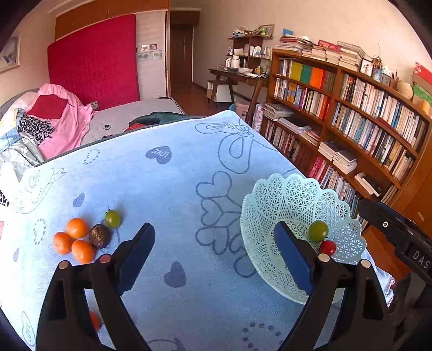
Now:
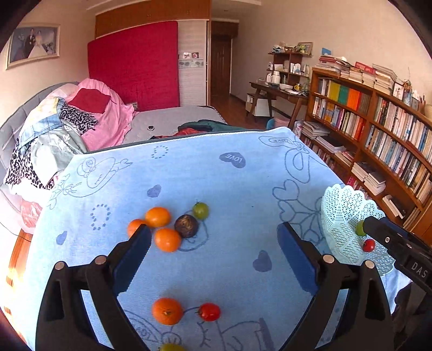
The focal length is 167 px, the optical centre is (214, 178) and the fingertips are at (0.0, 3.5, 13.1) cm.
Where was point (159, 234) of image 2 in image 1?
[74, 247]
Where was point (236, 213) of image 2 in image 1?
[151, 218]
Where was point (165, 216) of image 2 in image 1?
[81, 227]
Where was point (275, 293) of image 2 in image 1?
[190, 313]
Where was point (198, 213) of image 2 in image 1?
[109, 222]
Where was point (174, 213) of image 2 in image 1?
[91, 222]
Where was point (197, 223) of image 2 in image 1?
[110, 232]
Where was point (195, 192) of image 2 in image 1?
[114, 198]
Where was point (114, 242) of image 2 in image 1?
[48, 255]
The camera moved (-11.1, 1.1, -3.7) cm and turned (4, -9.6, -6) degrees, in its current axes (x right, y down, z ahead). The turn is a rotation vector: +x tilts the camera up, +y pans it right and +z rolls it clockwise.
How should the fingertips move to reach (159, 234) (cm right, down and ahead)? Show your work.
Same point in image 1: (74, 247)
Lens distortion: too large to triangulate
Estimated depth ~ 23.2 cm
Right of the camera ~ -8.4 cm
Down from the camera ~ 8.5 cm
Offset = (right, down, depth) - fingertips = (-8.4, 8.5, 23.2) - (0.0, 3.5, 13.1) = (-8.4, 5.0, 10.1) cm
Would the fingertips close on that exact spot? no
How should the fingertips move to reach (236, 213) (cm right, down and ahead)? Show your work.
Same point in image 1: (151, 218)
Lens distortion: too large to triangulate
Estimated depth ~ 30.4 cm
Right of the camera ~ 4.2 cm
Down from the camera ~ 6.5 cm
Offset = (right, down, depth) - fingertips = (4.2, 6.5, 30.4) - (0.0, 3.5, 13.1) = (4.2, 3.0, 17.3) cm
Would the fingertips close on that exact spot? no
